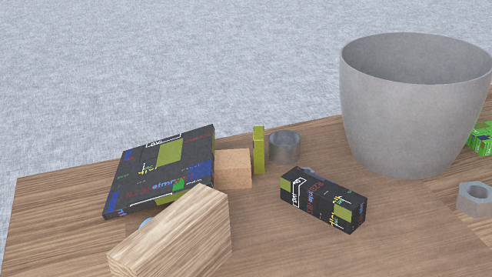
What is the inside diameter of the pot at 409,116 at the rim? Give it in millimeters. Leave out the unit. 170
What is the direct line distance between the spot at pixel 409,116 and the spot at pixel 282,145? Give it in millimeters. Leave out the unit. 162
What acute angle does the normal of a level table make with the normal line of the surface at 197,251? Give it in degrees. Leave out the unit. 90
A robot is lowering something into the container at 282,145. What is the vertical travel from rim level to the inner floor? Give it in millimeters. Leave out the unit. 22
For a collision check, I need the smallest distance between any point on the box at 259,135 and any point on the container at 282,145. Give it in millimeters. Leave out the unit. 5
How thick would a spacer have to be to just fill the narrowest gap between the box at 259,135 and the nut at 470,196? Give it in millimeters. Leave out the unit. 225
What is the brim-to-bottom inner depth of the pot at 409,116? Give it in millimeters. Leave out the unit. 129
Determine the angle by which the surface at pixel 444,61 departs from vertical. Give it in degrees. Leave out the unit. 3
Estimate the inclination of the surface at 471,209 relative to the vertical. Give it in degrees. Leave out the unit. 0
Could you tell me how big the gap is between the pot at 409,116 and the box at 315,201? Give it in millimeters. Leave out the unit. 76
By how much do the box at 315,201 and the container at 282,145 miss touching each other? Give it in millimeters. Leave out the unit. 50
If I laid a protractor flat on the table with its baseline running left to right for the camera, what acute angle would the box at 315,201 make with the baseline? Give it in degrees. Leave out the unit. 44
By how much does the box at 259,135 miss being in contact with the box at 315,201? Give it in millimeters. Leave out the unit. 48
